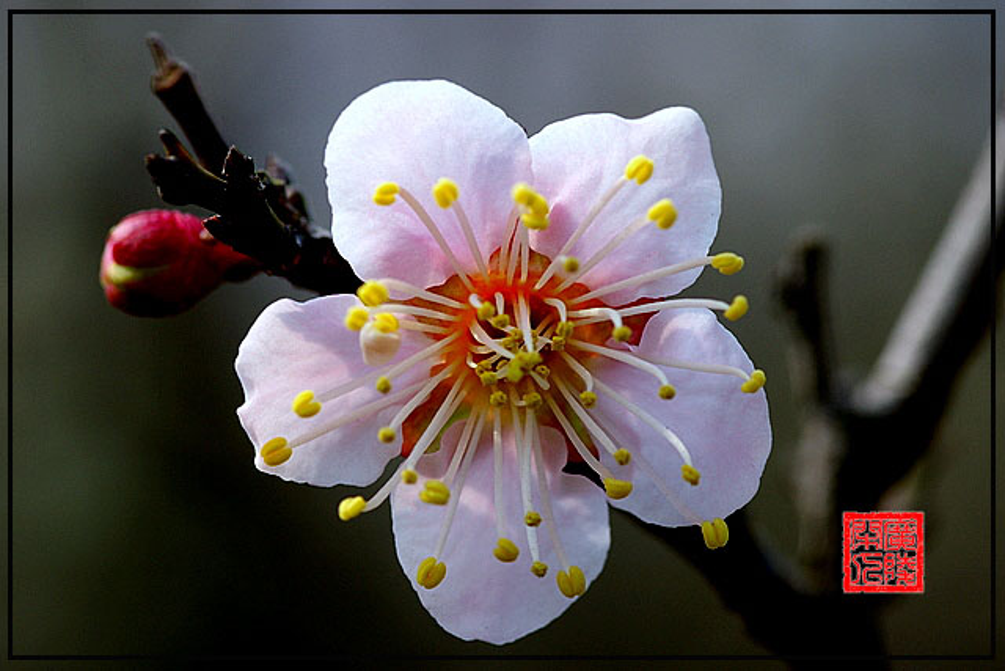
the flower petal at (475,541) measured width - 1 cm
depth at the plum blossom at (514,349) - 7 cm
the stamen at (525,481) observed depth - 6 cm
